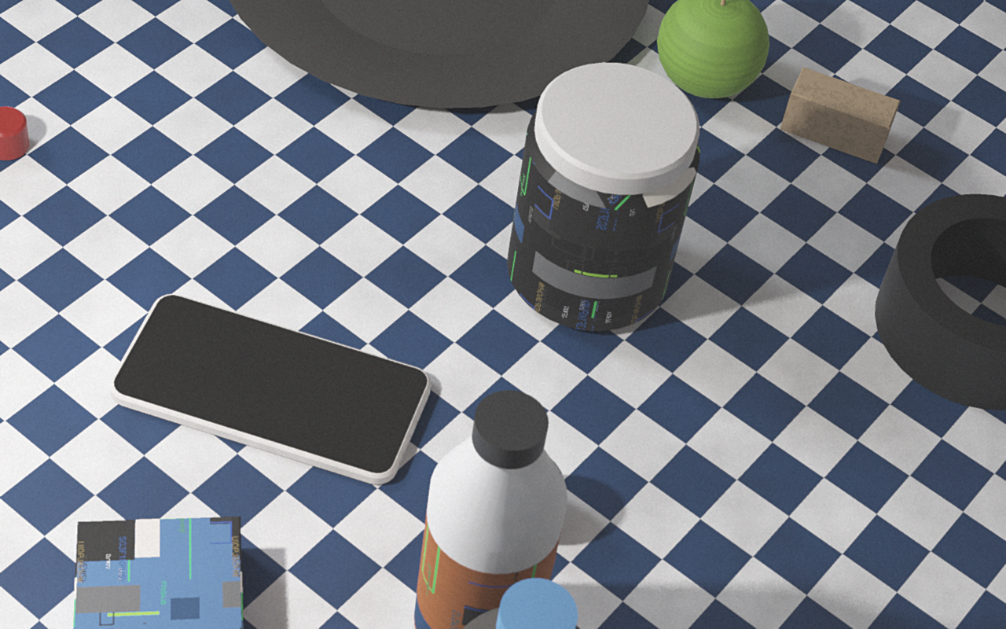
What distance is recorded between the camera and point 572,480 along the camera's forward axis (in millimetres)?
960

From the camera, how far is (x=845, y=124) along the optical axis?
1.112m

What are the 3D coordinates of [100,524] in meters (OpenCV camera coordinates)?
(-0.185, 0.097, 0.882)

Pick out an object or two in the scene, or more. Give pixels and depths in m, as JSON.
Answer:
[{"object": "jar", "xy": [603, 196], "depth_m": 0.941}, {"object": "bottle", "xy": [490, 514], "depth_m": 0.781}]

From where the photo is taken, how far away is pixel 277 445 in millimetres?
946

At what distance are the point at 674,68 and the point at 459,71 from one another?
126mm

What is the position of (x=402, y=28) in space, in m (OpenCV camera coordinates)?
(-0.061, -0.172, 1.152)

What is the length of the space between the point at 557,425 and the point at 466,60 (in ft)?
0.865

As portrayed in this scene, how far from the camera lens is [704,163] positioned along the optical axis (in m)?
1.111

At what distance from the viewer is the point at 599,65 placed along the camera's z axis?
38.45 inches

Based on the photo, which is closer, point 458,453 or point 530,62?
point 458,453

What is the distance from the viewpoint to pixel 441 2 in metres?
1.170

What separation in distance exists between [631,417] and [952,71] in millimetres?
351

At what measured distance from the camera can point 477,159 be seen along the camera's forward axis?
109.5 centimetres

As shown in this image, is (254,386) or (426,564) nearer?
(426,564)

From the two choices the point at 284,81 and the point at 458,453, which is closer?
the point at 458,453

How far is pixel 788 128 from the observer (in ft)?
3.710

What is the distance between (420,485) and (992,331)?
30.5cm
